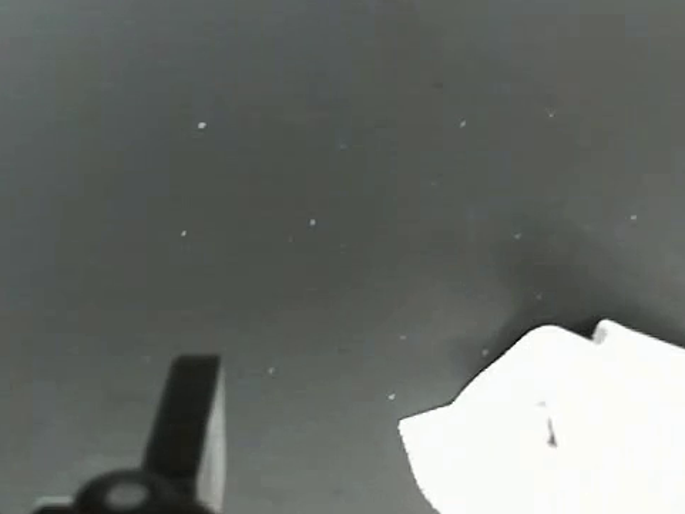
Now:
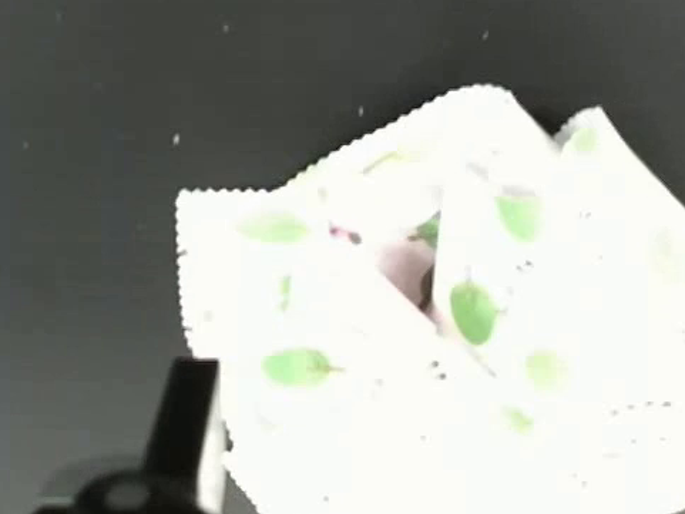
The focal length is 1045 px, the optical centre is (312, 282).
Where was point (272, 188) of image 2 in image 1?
[449, 402]
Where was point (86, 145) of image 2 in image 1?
[345, 412]
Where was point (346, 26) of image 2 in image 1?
[465, 313]
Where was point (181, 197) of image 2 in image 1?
[401, 421]
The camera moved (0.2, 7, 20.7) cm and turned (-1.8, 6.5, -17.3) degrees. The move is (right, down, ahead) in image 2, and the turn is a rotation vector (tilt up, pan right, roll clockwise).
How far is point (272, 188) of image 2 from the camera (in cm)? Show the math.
Same point in image 1: (449, 402)
Lens distortion: small
Without the rotation = (449, 402) rotated by (1.8, -6.5, 17.3) degrees = (295, 386)
Parallax in y = 386 − 188 = 198 px
Pixels from centre = 386 − 282 = 104 px
Depth = (focal length × move down − pixels from centre × move ahead) ÷ parallax = (1045 × 7 − 104 × 20.7) ÷ 198 = (7315 − 2152.8) ÷ 198 = 5162.2 ÷ 198 = 26.1 cm
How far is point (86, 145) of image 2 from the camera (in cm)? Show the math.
Same point in image 1: (345, 412)
Lens distortion: small
Without the rotation = (345, 412) rotated by (1.8, -6.5, 17.3) degrees = (193, 366)
Parallax in y = 366 − 145 = 221 px
Pixels from centre = 366 − 282 = 84 px
Depth = (focal length × move down − pixels from centre × move ahead) ÷ parallax = (1045 × 7 − 84 × 20.7) ÷ 221 = (7315 − 1738.8) ÷ 221 = 5576.2 ÷ 221 = 25.2 cm
